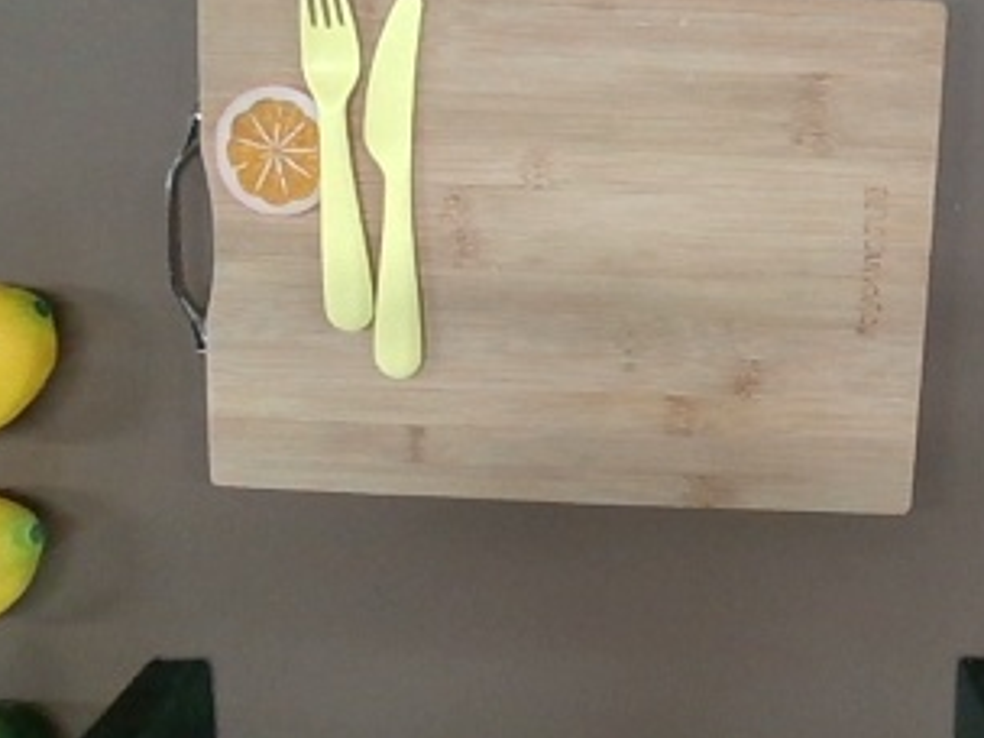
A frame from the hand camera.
Input: Before I do anything, I need to know how wide the orange @ (x=273, y=124) is. Measure in meters. Number only.
Output: 0.045
Input: Please tell me the depth of the cutting board @ (x=674, y=195) as seen from the camera. Measure in meters. Number only.
Output: 0.562
